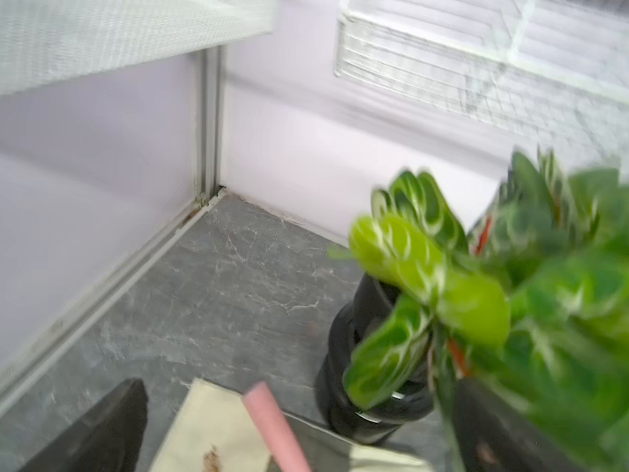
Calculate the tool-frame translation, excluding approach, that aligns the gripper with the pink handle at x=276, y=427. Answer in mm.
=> It's 13 millimetres to the left and 194 millimetres down.
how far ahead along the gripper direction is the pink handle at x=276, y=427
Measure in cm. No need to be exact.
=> About 11 centimetres.
